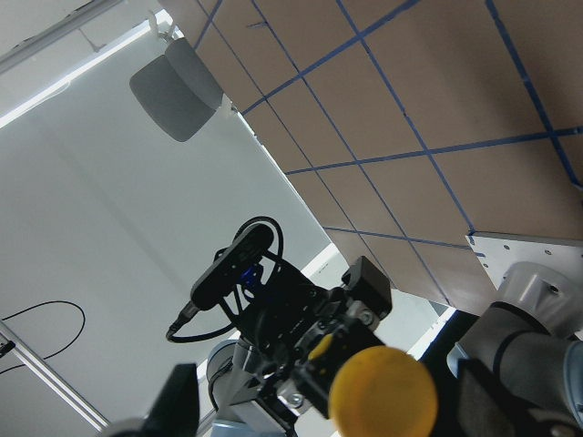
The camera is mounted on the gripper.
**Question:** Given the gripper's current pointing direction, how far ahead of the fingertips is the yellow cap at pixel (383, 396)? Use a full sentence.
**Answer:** Counting only the direction the gripper points, the yellow cap at pixel (383, 396) is ahead of the jaw tips by 23 mm.

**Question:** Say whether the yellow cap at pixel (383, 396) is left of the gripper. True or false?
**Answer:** false

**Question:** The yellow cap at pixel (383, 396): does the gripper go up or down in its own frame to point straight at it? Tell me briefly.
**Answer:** It's down.

